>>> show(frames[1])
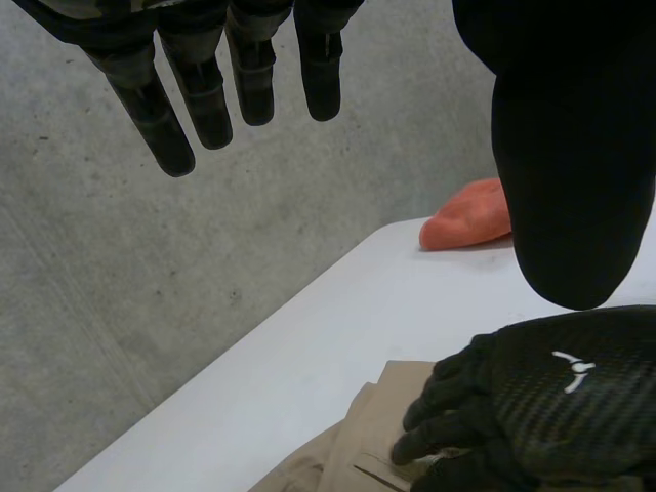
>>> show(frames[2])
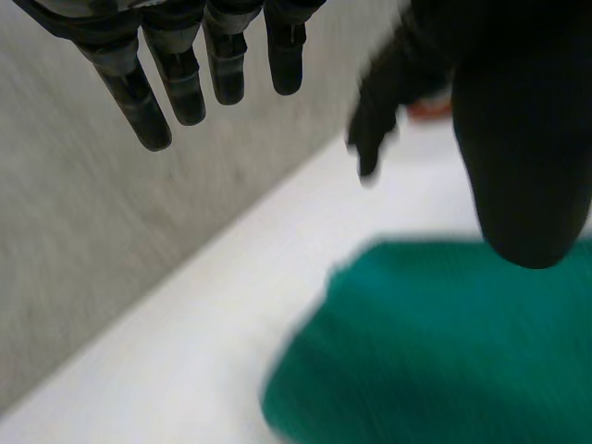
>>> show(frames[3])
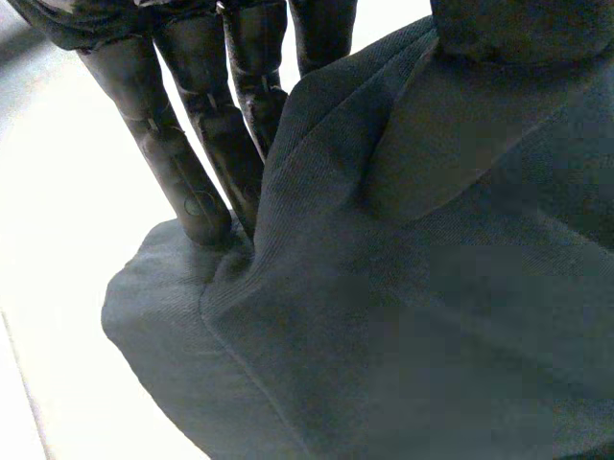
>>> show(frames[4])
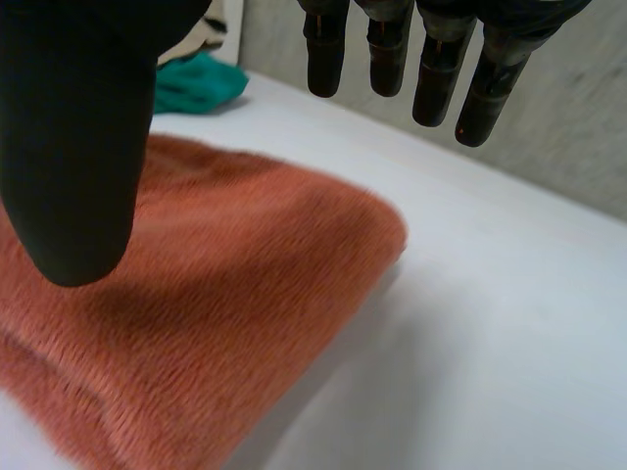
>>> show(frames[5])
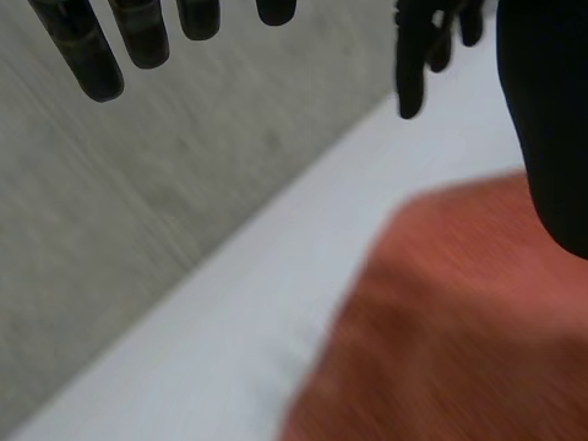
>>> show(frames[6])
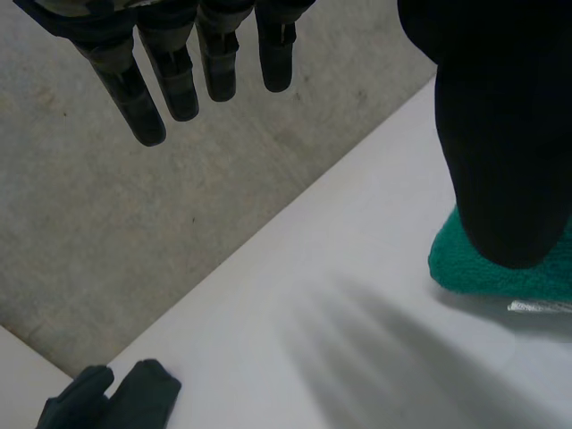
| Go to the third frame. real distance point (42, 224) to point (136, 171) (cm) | 22.6 |
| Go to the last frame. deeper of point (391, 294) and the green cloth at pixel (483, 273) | point (391, 294) |
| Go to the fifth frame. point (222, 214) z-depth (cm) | 69.4 |
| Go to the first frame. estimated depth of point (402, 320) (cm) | 53.7 |
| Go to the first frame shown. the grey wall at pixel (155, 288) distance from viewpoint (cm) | 64.3 |
